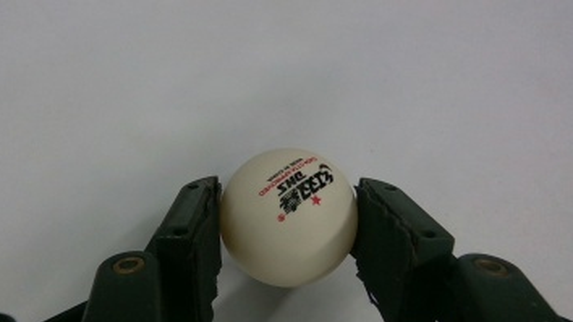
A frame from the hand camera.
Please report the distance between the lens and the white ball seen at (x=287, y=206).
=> 7.8 cm
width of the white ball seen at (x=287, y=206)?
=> 3.3 cm
